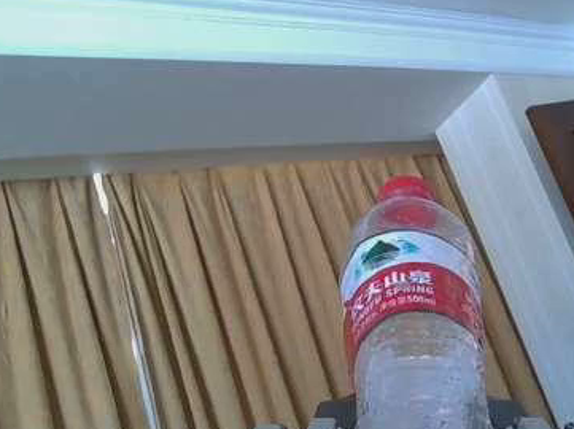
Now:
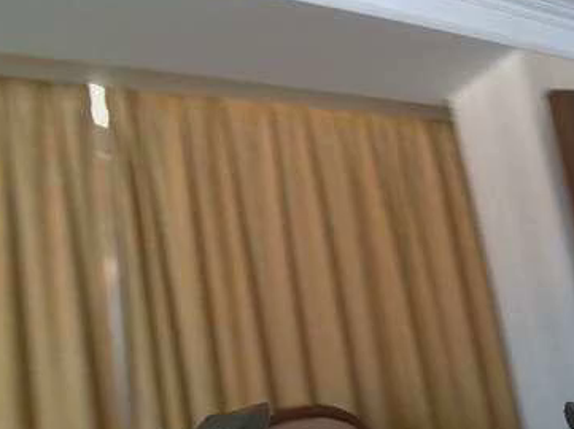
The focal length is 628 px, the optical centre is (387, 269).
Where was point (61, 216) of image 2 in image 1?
[80, 305]
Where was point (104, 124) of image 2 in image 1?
[107, 211]
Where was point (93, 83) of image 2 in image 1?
[94, 174]
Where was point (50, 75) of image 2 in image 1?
[51, 173]
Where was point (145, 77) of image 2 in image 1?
[141, 159]
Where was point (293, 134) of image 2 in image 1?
[289, 190]
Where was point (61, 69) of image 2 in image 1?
[60, 164]
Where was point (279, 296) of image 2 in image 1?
[300, 349]
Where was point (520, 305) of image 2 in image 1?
[538, 319]
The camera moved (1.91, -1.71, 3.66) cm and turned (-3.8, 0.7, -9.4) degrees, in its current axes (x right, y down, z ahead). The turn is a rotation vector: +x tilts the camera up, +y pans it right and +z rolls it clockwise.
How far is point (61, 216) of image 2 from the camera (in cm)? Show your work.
Match in image 1: (80, 305)
Lens distortion: small
Without the rotation = (80, 305) rotated by (3.8, -0.7, 9.4) degrees = (72, 212)
Disparity in x = 72 - 61 = 11 px
Pixels from centre = 72 - 387 = -315 px
Depth = (focal length × move right - pixels from centre × move ahead) / disparity = (628 × 1.91 - (-315) × 3.66) / 11 = (1199.48 - (-1152.9)) / 11 = 2352.38 / 11 = 213.9 cm
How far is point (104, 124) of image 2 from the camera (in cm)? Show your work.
Match in image 1: (107, 211)
Lens distortion: small
Without the rotation = (107, 211) rotated by (3.8, -0.7, 9.4) degrees = (112, 122)
Disparity in x = 112 - 104 = 8 px, too small to triangulate
Depth by eye ≈ 227.7 cm
